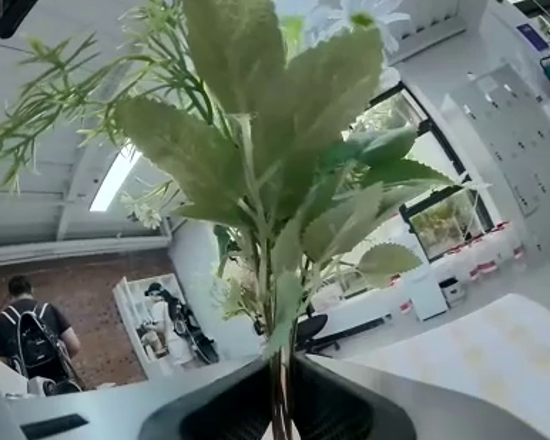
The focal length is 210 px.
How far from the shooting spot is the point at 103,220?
2.682m

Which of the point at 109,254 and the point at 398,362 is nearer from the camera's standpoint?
the point at 398,362

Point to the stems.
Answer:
[282,419]

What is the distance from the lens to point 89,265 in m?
2.534

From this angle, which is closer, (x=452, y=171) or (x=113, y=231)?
(x=452, y=171)

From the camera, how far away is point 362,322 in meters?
2.114

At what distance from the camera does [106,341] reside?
86.33 inches

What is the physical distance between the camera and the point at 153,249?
3511mm

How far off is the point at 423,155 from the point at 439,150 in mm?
207

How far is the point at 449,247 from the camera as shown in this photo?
83.14 inches

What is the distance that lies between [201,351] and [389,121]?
388.1 cm

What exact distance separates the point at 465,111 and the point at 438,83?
2.333ft

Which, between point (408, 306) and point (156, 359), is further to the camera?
point (156, 359)

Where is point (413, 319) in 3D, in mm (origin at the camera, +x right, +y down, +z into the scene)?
(1377, 953, 1735)

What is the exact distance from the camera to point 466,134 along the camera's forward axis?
1.624 m

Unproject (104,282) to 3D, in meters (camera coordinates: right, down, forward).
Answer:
(-2.501, 0.833, 2.605)

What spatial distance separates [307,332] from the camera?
188.6cm

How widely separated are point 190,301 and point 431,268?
3566 mm
